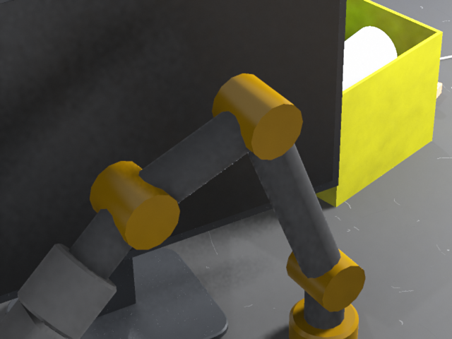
Let me check the distance from point (223, 176) to point (352, 13).
A. 42 cm B. 25 cm
A
Determine whether point (359, 5) is positioned at a distance of less than 400 cm from the camera.
A. Yes B. No
A
What's the camera's distance to point (223, 176)?
A. 143 cm B. 403 cm C. 285 cm D. 202 cm
A
How far does point (330, 268) sit from point (193, 305)?
A. 30 cm B. 14 cm C. 20 cm D. 45 cm
C
Can you tell me which is farther away, point (193, 305) or point (352, 13)?
A. point (193, 305) B. point (352, 13)
B
How far from point (359, 5) is point (15, 111)?
A. 45 cm B. 63 cm
B
Quick one: depth of point (15, 111)?
A. 70 cm B. 125 cm
B
